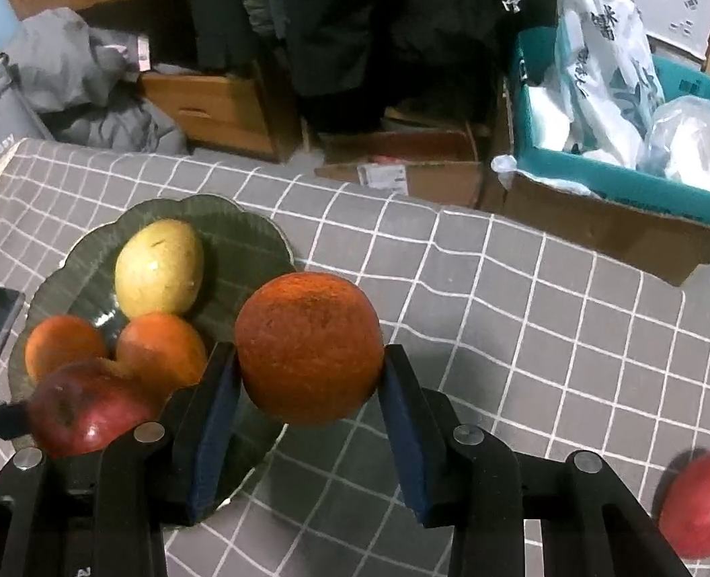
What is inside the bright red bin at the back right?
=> The bin is teal, and it holds plastic bags.
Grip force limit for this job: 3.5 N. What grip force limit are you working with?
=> My grip force limit for this job is 3.5 N.
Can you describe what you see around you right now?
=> My gripper is holding a round orange fruit above a table covered with a grey cloth with white grid lines. A dark green scalloped plate with several fruits is on the left, and another red item is at the right edge. Behind the table are clothes, wooden furniture, cardboard boxes and a teal bin with plastic bags.
Between the surface at (19, 69) and the surface at (16, 436), which is nearer the lens?
=> the surface at (16, 436)
From the camera, how far is the checked cloth at (561, 329)?
=> 251mm
Tell me which of the surface at (577, 253) and the orange at (309, 349) sits nearer to the lens.
=> the orange at (309, 349)
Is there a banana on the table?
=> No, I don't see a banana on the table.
